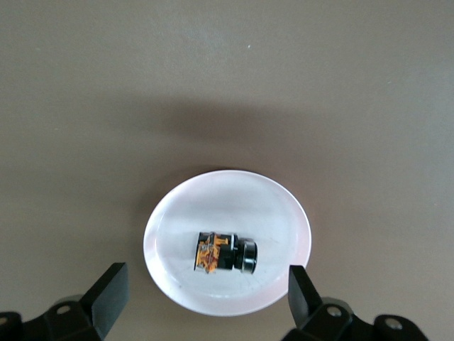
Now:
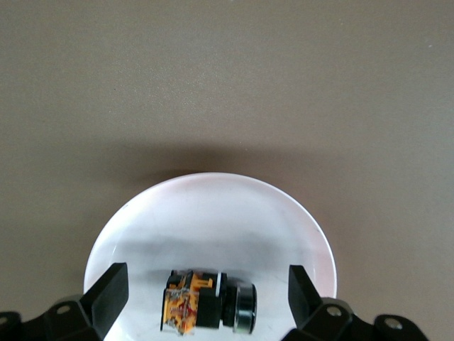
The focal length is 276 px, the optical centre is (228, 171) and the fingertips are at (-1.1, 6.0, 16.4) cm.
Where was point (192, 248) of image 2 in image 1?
[214, 217]
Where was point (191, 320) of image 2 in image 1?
[214, 264]
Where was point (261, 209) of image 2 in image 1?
[262, 193]
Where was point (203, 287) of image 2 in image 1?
[222, 244]
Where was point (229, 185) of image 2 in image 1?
[241, 177]
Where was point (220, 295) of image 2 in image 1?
[234, 249]
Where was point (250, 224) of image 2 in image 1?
[254, 203]
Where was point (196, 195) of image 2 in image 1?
[218, 182]
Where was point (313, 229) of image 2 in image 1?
[297, 207]
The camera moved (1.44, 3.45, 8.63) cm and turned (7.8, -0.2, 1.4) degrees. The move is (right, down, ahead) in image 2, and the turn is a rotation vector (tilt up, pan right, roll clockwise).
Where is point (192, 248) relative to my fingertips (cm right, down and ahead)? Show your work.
Match in image 1: (214, 217)
Lens distortion: small
Corrected for the turn = (214, 217) rotated by (-7.8, 0.2, -1.4) degrees = (216, 257)
Shift in x = 216 - 192 = 24 px
Pixels from centre = 216 - 228 = -12 px
Depth = (focal length * move right - pixels from centre * move ahead) / shift = (276 * 1.44 - (-12) * 8.63) / 24 = (397.44 - (-103.56)) / 24 = 501 / 24 = 20.9 cm
Right of the camera = (x - centre x) * depth / focal length = (192 - 228) * 20.9 / 276 = -2.7 cm
Down from the camera = (y - centre y) * depth / focal length = (248 - 171) * 20.9 / 276 = 5.8 cm
Offset = (right, down, depth) - fingertips = (-2.7, 5.8, 20.9) - (-1.1, 6.0, 16.4) = (-1.6, -0.2, 4.5) cm
Would closing now pinch that exact spot? no
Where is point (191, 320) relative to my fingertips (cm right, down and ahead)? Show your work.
Match in image 1: (214, 264)
Lens distortion: small
Corrected for the turn = (214, 264) rotated by (-7.8, 0.2, -1.4) degrees = (217, 308)
Shift in x = 217 - 191 = 26 px
Pixels from centre = 217 - 228 = -11 px
Depth = (focal length * move right - pixels from centre * move ahead) / shift = (276 * 1.44 - (-11) * 8.63) / 26 = (397.44 - (-94.93)) / 26 = 492.37 / 26 = 18.9 cm
Right of the camera = (x - centre x) * depth / focal length = (191 - 228) * 18.9 / 276 = -2.5 cm
Down from the camera = (y - centre y) * depth / focal length = (320 - 171) * 18.9 / 276 = 10.2 cm
Offset = (right, down, depth) - fingertips = (-2.5, 10.2, 18.9) - (-1.1, 6.0, 16.4) = (-1.4, 4.2, 2.5) cm
Would closing now pinch that exact spot? no
